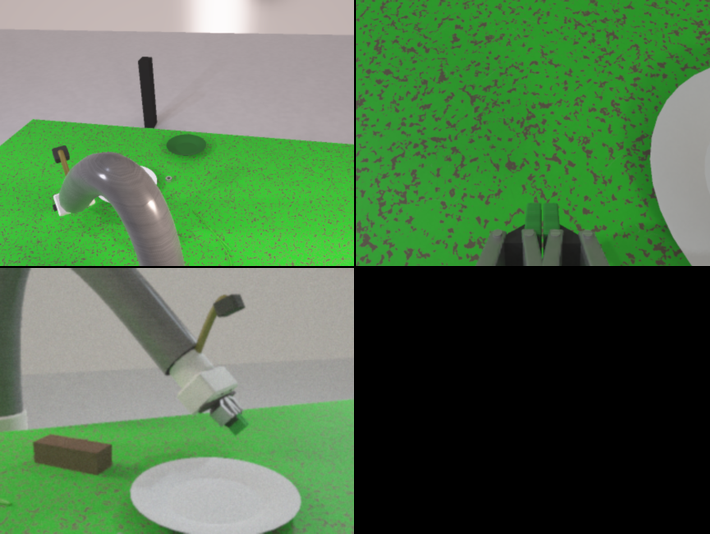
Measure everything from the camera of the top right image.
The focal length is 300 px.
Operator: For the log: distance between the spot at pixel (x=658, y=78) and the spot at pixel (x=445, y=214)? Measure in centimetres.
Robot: 20.1
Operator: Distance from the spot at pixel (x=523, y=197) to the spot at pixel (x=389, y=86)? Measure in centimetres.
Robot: 14.8
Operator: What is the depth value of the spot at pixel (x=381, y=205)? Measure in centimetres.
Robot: 21.2
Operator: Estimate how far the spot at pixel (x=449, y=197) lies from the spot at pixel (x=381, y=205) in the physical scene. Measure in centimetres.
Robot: 4.7
